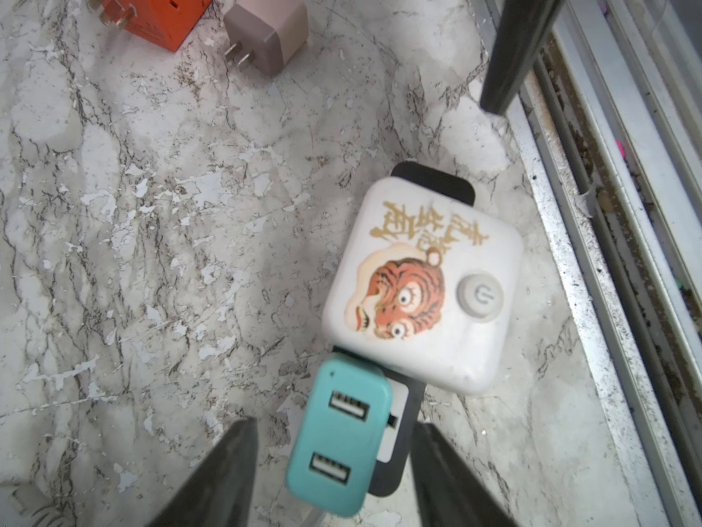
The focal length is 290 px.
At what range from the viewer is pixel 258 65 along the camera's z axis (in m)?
0.215

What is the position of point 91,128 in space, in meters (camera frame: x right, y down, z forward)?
(-0.188, -0.091, 0.202)

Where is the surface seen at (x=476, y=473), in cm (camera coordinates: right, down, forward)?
(6.9, 10.8, 16.6)

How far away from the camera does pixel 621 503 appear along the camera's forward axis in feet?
0.551

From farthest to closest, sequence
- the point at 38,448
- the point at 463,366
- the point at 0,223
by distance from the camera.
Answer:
the point at 0,223, the point at 38,448, the point at 463,366

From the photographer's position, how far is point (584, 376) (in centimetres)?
18.2

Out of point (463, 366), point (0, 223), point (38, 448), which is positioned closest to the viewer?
point (463, 366)

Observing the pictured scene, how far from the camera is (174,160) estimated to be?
200 millimetres

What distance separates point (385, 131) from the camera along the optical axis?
8.40 inches

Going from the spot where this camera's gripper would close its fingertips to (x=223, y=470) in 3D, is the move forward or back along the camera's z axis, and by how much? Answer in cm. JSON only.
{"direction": "back", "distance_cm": 2.2}

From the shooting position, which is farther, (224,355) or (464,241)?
(224,355)

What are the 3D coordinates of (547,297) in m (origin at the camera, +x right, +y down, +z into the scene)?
(0.121, 0.020, 0.192)

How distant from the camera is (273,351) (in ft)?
0.572

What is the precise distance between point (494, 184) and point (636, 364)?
13.2 cm

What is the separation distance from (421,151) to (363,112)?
50 mm

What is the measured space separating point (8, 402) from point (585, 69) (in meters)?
0.431

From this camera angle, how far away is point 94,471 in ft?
0.506

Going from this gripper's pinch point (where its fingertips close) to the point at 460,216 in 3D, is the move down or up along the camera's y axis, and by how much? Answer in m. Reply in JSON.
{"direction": "up", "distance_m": 0.066}

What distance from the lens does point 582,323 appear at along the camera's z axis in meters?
0.190

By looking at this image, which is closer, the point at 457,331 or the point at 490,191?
the point at 457,331

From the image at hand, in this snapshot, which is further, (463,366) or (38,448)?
(38,448)

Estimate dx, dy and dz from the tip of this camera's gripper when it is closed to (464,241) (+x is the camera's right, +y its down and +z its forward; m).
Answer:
(0.042, -0.058, 0.003)

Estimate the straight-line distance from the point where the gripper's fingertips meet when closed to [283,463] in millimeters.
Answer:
90

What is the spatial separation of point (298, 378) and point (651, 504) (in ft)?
0.669

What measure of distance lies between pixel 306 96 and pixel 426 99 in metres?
0.087

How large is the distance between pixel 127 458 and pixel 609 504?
0.873 ft

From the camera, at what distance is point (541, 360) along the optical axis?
18.3 centimetres
